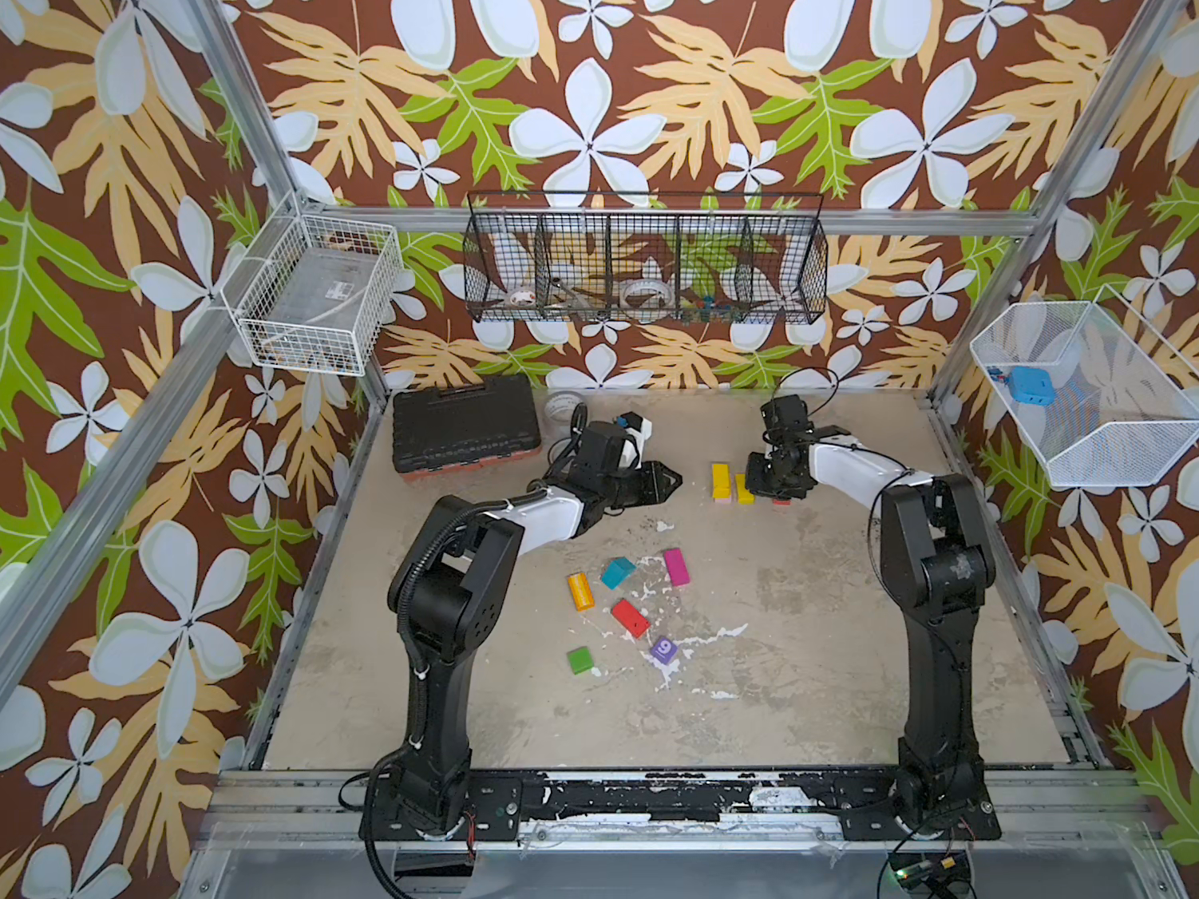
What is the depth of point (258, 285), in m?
0.805
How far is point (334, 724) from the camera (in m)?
0.831
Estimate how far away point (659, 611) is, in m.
0.929
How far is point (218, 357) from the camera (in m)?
0.732
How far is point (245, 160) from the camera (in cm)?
84.1
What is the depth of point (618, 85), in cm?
80.8
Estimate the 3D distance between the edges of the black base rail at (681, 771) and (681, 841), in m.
0.078
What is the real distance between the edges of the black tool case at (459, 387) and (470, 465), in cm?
18.0
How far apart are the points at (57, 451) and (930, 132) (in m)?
1.131
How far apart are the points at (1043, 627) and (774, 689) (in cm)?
49.0
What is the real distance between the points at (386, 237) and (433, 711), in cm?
70.4
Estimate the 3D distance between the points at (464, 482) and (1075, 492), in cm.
99.7
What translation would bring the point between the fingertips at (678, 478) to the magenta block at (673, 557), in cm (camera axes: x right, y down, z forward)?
-0.8, 13.2, 0.1
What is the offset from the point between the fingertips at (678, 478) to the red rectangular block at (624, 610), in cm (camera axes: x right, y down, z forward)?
-8.9, 20.8, -4.5
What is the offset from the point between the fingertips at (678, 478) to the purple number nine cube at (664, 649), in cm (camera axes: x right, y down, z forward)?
-2.9, 25.1, -10.0
